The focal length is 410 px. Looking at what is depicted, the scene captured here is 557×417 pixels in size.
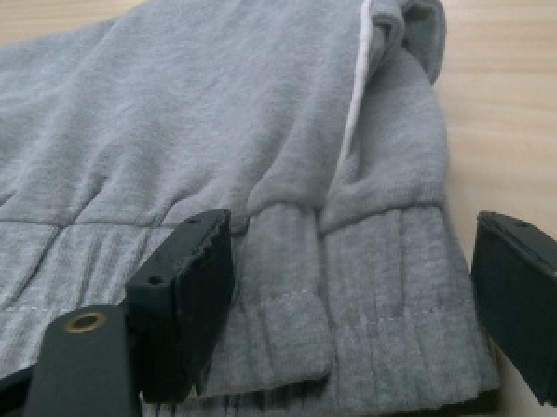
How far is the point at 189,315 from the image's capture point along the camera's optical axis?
7.4cm

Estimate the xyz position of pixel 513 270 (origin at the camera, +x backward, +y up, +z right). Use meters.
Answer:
(-0.076, -0.012, 0.047)

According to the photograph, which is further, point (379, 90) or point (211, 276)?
point (379, 90)

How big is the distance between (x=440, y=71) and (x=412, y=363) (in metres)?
0.130

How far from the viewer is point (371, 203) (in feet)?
0.346

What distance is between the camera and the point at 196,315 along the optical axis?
7.7 centimetres

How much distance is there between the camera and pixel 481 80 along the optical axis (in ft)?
0.525

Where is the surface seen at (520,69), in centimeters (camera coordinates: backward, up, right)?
(-15.8, 5.7, 10.0)

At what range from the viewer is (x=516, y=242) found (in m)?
0.076

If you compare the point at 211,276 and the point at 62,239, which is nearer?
the point at 211,276

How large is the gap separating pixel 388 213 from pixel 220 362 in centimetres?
5.5

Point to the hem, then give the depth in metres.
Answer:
(360, 267), 0.100 metres

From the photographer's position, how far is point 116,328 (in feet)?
0.212

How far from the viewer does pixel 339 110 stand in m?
0.126

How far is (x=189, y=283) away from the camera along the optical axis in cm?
7.4

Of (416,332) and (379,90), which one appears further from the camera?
(379,90)

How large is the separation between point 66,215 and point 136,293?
0.095 m

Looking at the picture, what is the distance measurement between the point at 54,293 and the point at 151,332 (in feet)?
0.230
